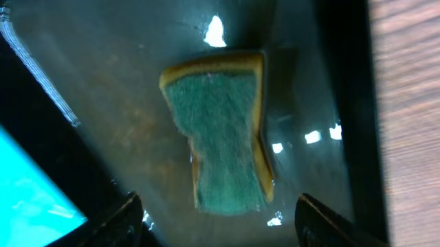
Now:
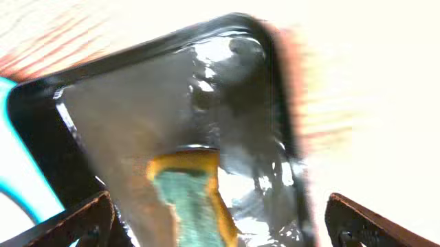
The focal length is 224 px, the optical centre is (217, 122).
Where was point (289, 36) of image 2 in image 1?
out of view
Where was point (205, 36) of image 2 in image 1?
out of view
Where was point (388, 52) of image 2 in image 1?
out of view
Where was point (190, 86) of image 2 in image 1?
out of view
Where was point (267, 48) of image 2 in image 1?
out of view
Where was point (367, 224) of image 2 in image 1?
on the gripper
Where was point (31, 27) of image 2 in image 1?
out of view
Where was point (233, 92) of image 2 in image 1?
out of view
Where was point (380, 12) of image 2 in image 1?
out of view
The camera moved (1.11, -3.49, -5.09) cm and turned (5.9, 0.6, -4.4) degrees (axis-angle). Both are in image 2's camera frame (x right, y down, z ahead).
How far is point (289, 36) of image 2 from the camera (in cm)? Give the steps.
In image 1: out of view, so can't triangulate
Depth by eye ≈ 14.8 cm
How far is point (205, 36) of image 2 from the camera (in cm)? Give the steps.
In image 1: out of view, so can't triangulate
Depth by eye ≈ 15.0 cm
